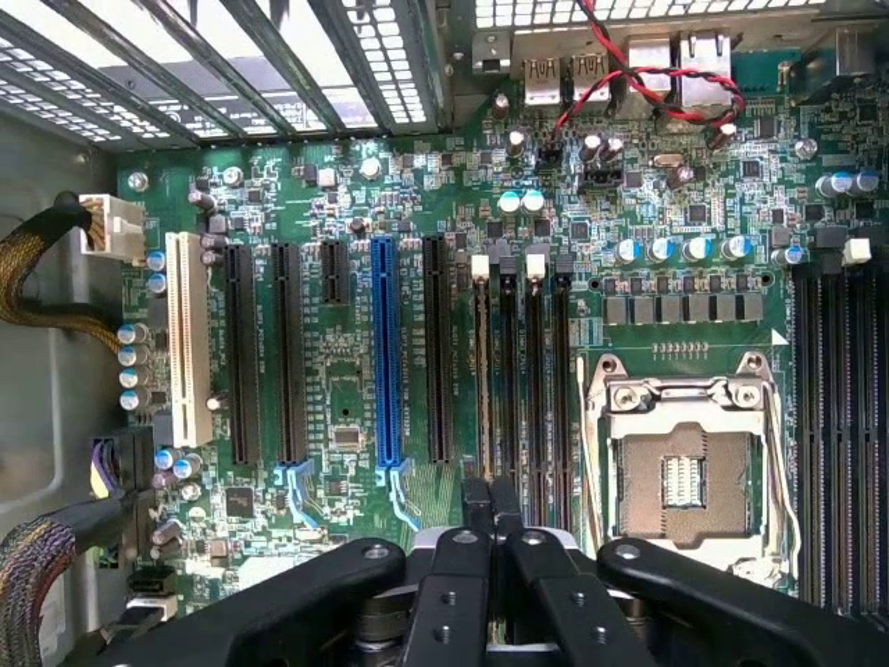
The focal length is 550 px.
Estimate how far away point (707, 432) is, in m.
0.21
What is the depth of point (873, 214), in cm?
20.9
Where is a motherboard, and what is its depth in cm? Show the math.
Position in the image: (375, 323)
Opposite edges: (125, 342), (807, 323)
Size in the image = sqrt((807 - 125)^2 + (342 - 323)^2) = 682 px
Actual size ≈ 27.2 cm
Distance = focal length * actual size / size in the image = 550 * 27.2 / 682 = 21.9 cm
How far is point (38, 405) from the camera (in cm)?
19.8
